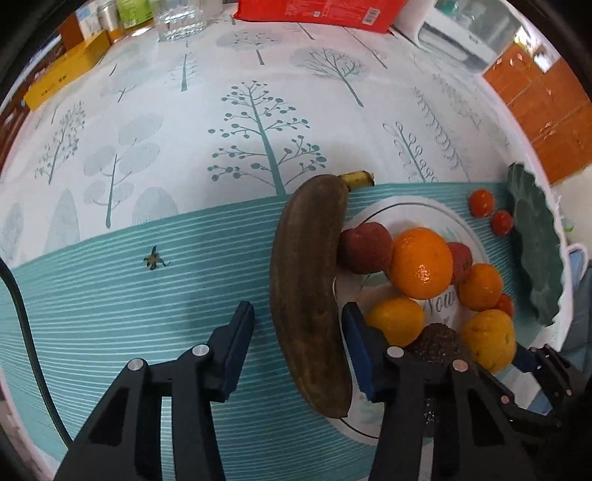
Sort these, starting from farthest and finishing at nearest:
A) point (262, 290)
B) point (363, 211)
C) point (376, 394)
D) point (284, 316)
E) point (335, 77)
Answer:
point (335, 77)
point (363, 211)
point (262, 290)
point (284, 316)
point (376, 394)

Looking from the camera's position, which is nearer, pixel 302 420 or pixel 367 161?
pixel 302 420

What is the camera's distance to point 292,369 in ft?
0.337

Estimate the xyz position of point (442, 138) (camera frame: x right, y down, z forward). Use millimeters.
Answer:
(166, -127, 193)

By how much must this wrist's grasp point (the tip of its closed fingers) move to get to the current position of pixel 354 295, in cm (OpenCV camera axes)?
(3.8, -0.6, 0.7)

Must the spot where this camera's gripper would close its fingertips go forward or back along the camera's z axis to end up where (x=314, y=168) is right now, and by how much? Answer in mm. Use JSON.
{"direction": "forward", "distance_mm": 23}

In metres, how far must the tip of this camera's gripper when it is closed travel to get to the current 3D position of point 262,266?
0.032

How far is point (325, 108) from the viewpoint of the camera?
171 mm

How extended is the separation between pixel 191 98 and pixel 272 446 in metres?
0.279

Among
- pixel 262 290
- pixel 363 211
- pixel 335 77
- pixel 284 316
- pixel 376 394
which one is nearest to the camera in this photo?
pixel 376 394

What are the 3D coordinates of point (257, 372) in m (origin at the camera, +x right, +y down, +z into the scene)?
(-0.022, 0.071, 0.119)

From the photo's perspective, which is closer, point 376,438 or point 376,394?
point 376,394

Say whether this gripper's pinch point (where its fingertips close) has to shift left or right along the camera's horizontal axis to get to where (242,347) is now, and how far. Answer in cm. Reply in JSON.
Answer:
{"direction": "left", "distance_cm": 2.2}

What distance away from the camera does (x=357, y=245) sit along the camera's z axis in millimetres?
118

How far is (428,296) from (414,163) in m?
0.122

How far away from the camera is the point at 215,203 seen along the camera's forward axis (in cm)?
13.7

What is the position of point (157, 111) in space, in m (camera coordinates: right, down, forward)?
(-0.122, -0.123, 0.147)

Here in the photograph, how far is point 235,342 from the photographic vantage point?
0.083 m

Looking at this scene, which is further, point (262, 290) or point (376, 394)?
point (262, 290)

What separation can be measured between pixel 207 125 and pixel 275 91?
0.070 meters

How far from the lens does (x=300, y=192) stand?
121 mm

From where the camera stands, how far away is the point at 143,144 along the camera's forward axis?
138 millimetres

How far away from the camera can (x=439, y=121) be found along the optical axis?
201 millimetres

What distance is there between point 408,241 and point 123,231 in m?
0.182

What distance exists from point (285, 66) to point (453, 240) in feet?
0.771

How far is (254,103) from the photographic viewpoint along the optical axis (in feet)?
0.528

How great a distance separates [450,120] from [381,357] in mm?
302
